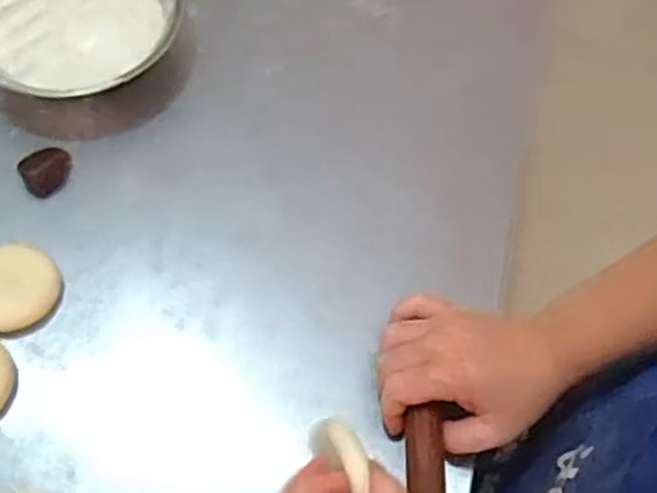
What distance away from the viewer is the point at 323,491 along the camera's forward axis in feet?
1.441

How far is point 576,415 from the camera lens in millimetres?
522

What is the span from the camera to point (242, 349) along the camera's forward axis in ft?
1.862

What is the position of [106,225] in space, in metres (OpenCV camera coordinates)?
(-0.178, -0.017, 0.587)

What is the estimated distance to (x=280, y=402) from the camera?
0.554 m

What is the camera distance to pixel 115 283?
22.40 inches

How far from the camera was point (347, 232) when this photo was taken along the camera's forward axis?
0.631 metres

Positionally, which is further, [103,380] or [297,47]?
[297,47]

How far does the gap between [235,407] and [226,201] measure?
171mm

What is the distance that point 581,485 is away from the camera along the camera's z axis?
1.452 feet

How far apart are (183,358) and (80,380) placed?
0.077 metres

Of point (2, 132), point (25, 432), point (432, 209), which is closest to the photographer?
point (25, 432)

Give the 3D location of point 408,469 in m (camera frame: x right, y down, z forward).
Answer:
(0.056, 0.156, 0.523)

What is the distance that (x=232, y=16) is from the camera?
688 millimetres

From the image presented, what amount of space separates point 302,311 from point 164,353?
0.113m

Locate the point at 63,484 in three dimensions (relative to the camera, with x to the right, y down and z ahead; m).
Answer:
(-0.183, 0.164, 0.497)

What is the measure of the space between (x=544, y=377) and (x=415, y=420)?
3.72 inches

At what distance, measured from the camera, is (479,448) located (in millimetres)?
513

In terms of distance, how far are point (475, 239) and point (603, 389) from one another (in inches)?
7.61

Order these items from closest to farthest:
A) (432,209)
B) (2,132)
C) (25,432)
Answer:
(25,432), (2,132), (432,209)

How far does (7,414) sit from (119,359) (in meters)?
0.087
